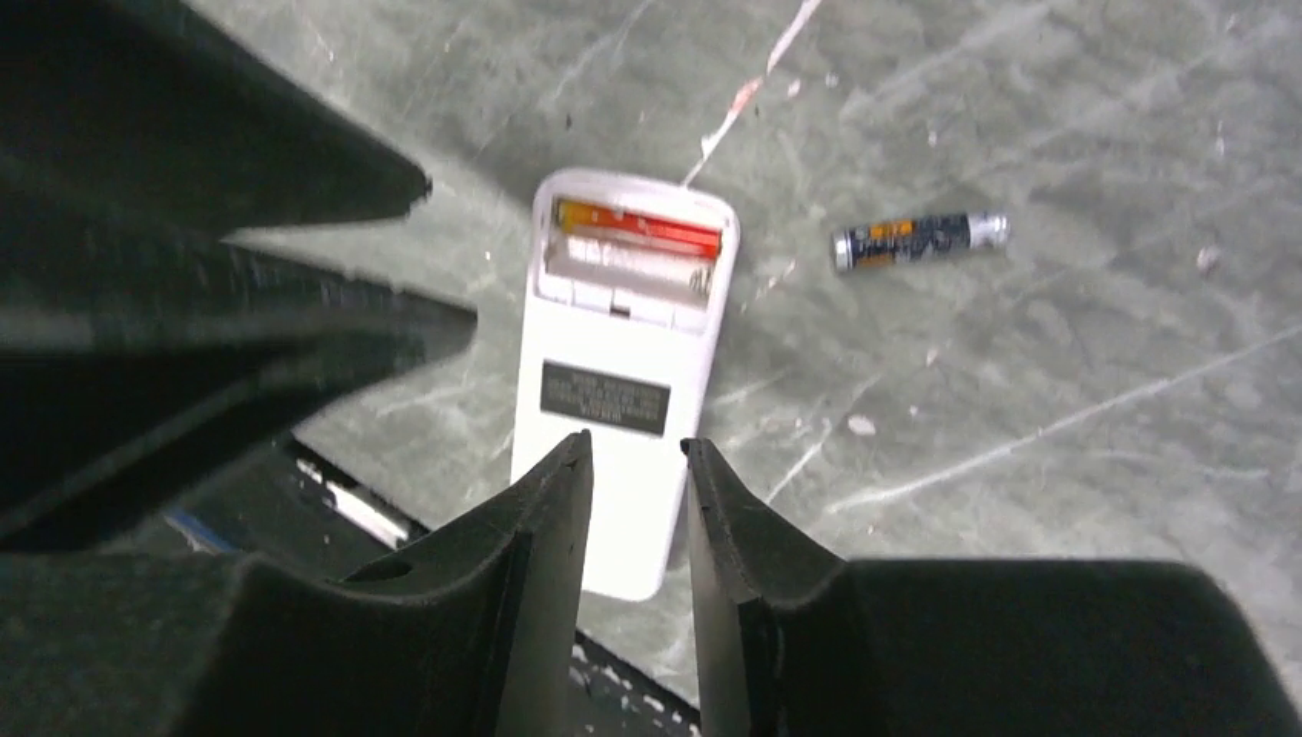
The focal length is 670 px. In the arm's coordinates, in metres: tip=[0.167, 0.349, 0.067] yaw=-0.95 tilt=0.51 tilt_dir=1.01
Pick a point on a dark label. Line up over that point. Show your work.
Dark label: pixel (585, 395)
Going straight down, the gripper lands at: (672, 380)
Offset right in the image ~ -0.025 m
Offset up in the image ~ -0.007 m
Image right, in the arm's axes = (cos(yaw), sin(yaw)) = (cos(-0.95), sin(-0.95)) = (0.582, -0.813)
Image up, in the arm's axes = (-sin(yaw), cos(yaw)) = (0.813, 0.582)
Move = offset right * image right + offset up * image up = -0.025 * (0.582, -0.813) + (-0.007) * (0.813, 0.582) = (-0.020, 0.016) m
Target = tip + move = (0.167, 0.349) + (-0.020, 0.016) = (0.147, 0.365) m
Distance to move = sqrt((-0.020)**2 + 0.016**2) = 0.026 m
Lined up before moving (within 0.02 m)? 0.026 >= 0.02, so no
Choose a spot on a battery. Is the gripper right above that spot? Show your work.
Battery: pixel (897, 241)
Going straight down, the gripper lands at: (672, 380)
Offset right in the image ~ 0.056 m
Offset up in the image ~ 0.039 m
Image right, in the arm's axes = (cos(yaw), sin(yaw)) = (cos(-0.95), sin(-0.95)) = (0.582, -0.813)
Image up, in the arm's axes = (-sin(yaw), cos(yaw)) = (0.813, 0.582)
Move = offset right * image right + offset up * image up = 0.056 * (0.582, -0.813) + 0.039 * (0.813, 0.582) = (0.064, -0.023) m
Target = tip + move = (0.167, 0.349) + (0.064, -0.023) = (0.231, 0.326) m
Distance to move = sqrt(0.064**2 + (-0.023)**2) = 0.068 m
Lined up (within 0.02 m)? 0.068 >= 0.02, so no
